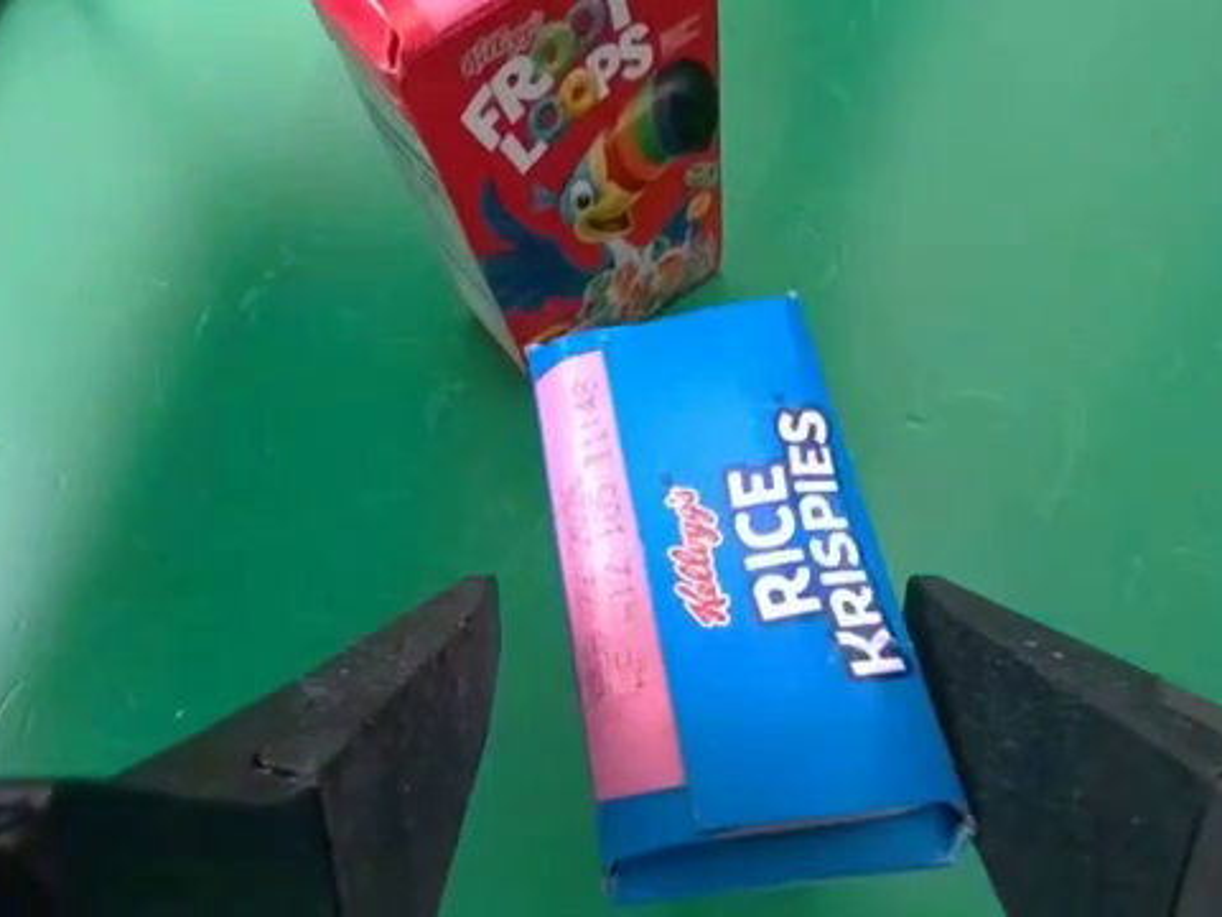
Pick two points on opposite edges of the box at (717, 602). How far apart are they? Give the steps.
Real size ≈ 3.8 cm
Endpoints: (570, 624), (890, 577)
Apparent size = √((890 - 570)² + (624 - 577)²) = 323 px
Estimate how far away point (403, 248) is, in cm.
27.9
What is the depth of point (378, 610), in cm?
22.9
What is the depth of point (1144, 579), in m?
0.211
